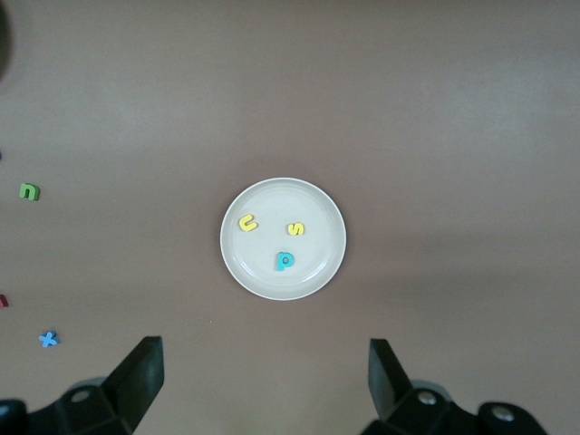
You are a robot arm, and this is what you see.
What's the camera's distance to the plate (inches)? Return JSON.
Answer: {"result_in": 22.4}
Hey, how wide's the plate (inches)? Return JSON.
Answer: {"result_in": 7.8}
